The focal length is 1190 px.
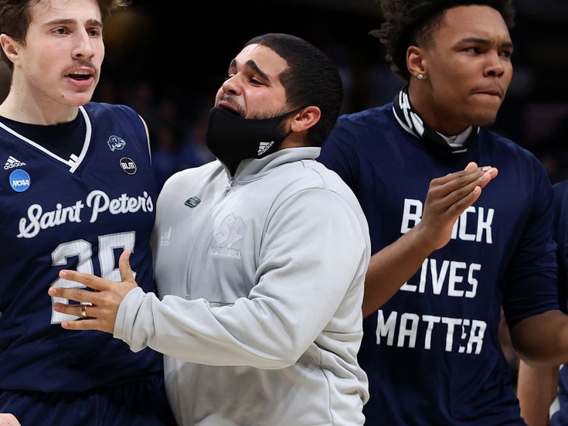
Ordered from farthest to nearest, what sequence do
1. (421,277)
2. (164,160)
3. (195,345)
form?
1. (164,160)
2. (421,277)
3. (195,345)

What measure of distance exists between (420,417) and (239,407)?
0.97m

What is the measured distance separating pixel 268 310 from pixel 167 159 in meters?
12.5

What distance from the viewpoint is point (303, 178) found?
3.44 meters

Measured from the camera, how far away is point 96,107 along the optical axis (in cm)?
375

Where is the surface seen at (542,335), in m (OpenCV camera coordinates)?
(0.93, 0.44, 4.30)

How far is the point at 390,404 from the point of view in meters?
4.10

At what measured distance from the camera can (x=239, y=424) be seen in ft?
11.0

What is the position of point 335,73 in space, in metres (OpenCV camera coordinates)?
(0.16, -0.43, 3.72)

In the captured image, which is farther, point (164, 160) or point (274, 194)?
point (164, 160)

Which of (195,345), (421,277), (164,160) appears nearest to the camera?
(195,345)

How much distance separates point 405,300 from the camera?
412 cm

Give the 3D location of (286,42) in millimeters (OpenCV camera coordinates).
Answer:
(7, -524, 3652)

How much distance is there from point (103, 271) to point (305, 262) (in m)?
0.61

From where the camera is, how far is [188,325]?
10.3ft

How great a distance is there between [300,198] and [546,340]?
1.38 meters

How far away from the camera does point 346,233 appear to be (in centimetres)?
334

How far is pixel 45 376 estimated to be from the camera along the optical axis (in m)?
3.30

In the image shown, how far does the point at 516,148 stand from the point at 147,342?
188cm

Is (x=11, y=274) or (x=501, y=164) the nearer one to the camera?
(x=11, y=274)

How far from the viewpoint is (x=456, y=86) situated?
166 inches

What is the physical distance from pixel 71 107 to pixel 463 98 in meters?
1.43

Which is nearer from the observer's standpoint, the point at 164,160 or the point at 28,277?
the point at 28,277
